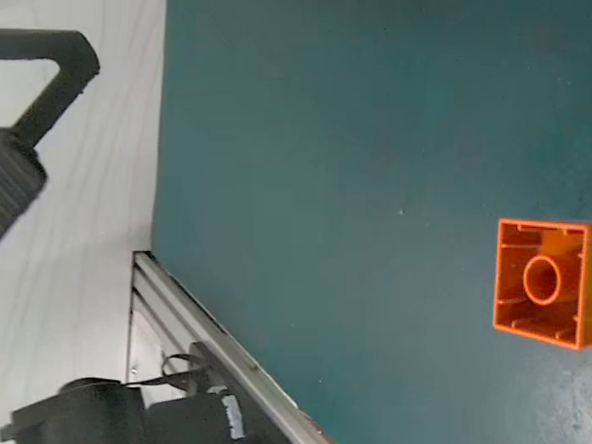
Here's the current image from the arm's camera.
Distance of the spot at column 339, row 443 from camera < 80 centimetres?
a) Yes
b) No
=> a)
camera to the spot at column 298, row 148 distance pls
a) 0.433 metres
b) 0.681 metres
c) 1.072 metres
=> a)
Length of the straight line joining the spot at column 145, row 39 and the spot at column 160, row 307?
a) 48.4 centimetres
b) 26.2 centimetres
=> b)
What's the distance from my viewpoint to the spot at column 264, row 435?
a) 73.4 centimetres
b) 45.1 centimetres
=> b)
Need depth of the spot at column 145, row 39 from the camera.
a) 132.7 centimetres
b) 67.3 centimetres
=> b)
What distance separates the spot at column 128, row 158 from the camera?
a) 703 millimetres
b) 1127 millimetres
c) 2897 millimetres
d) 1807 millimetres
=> a)
